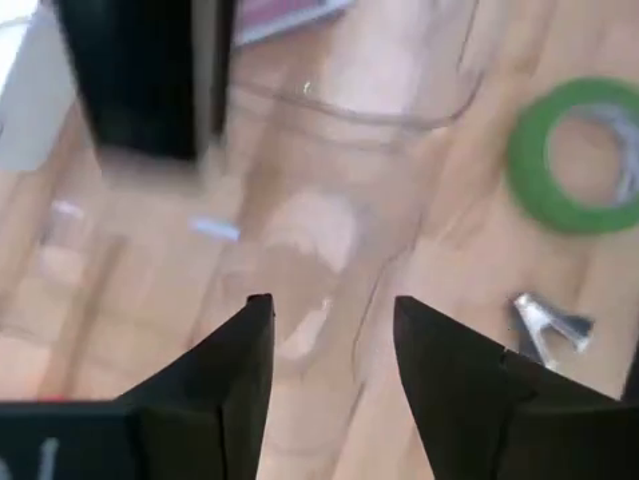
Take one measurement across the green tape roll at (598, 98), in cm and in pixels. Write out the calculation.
True size ≈ 12.0 cm
Edge pixels: (592, 78), (592, 233)
Size in the image = 233 - 78 = 155 px
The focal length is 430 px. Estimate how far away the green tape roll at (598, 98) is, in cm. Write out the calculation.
Distance from the camera = focal length · true size / size in the image = 430 · 12.0 / 155 = 33.3 cm
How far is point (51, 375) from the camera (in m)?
0.325
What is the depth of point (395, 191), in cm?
34.1
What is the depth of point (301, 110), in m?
0.341
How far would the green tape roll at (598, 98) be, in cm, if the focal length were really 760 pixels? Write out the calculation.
Distance from the camera = focal length · true size / size in the image = 760 · 12.0 / 155 = 58.8 cm
